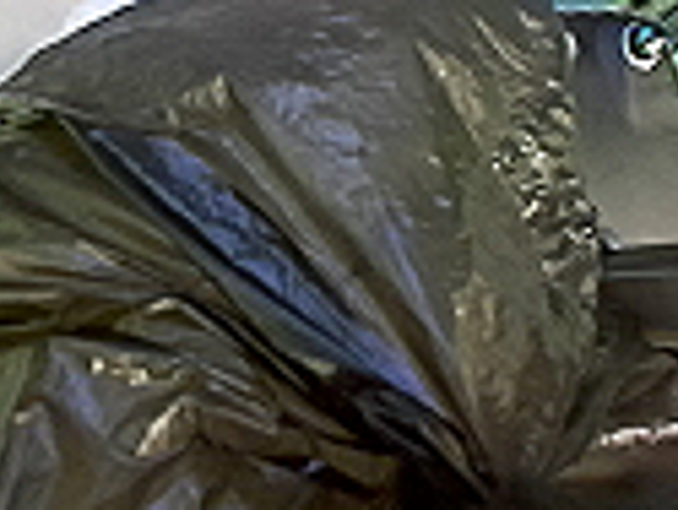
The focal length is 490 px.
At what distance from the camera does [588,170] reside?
20.23 inches

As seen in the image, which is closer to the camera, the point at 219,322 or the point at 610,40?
the point at 219,322

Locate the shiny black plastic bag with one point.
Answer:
[339,176]

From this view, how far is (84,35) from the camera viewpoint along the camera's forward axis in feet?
0.542

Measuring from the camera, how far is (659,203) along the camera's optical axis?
0.525m

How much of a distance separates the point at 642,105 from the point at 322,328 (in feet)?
1.865

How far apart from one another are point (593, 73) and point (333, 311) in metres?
0.535

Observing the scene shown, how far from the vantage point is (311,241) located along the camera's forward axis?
12.5cm

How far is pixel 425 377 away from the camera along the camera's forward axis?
0.114 m

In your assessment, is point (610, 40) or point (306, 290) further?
point (610, 40)

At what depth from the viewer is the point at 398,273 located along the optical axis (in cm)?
11.9

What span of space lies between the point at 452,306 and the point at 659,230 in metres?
0.511

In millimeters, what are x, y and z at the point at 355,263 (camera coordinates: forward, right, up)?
(121, 4, -2)

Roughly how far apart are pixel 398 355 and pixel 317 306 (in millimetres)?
24

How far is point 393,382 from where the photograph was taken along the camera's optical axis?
117 mm

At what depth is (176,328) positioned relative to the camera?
14.2cm

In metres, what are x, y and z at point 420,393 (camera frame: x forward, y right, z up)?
(0.114, 0.019, -0.032)
